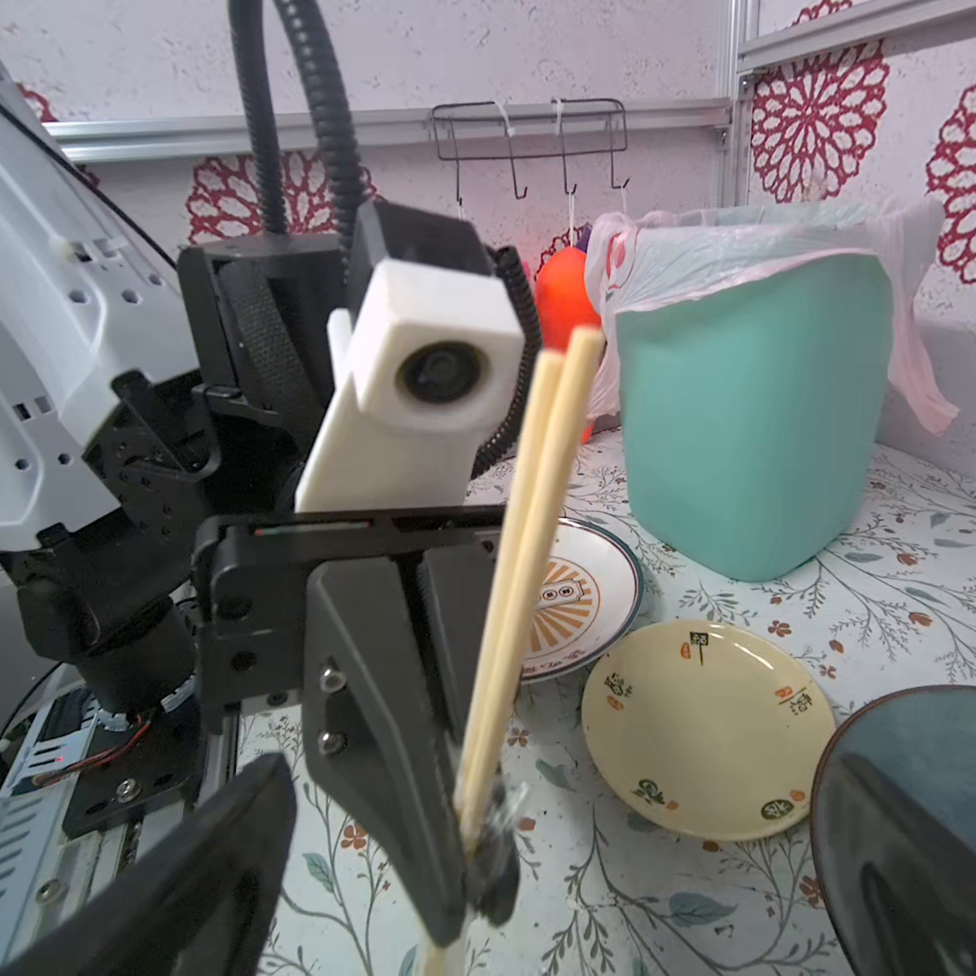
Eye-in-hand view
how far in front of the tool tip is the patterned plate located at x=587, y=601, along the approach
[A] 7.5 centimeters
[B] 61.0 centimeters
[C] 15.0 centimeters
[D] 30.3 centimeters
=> D
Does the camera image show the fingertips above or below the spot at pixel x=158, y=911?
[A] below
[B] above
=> B
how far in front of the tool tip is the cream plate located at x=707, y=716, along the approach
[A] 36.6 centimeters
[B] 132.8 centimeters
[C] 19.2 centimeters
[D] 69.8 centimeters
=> C
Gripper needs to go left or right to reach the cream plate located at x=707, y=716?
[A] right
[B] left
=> A
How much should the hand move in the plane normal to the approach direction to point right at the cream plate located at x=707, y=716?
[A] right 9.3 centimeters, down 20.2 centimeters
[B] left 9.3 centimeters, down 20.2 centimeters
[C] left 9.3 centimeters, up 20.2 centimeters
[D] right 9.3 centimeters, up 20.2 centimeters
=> A
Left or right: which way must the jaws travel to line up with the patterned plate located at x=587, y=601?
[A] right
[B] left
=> A
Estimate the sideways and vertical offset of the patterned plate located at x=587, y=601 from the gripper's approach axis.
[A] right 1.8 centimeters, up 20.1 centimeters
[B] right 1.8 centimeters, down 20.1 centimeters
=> B
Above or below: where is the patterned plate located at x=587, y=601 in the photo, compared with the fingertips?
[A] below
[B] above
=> B
